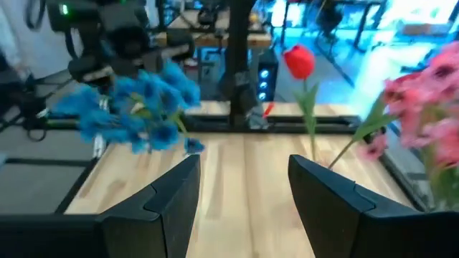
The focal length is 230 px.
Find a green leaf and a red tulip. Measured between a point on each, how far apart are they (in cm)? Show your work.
Green leaf: pixel (367, 128), depth ≈ 33.8 cm
Red tulip: pixel (298, 57), depth ≈ 30.2 cm
Difference in the image plane ≈ 14.5 cm
Depth difference = 33.8 - 30.2 = 3.6 cm
Distance = √(difference in the image plane² + depth difference²) = √(14.5² + 3.6²) = 14.9 cm
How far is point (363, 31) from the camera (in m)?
4.135
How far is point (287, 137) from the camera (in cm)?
68.3
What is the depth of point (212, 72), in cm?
286.1
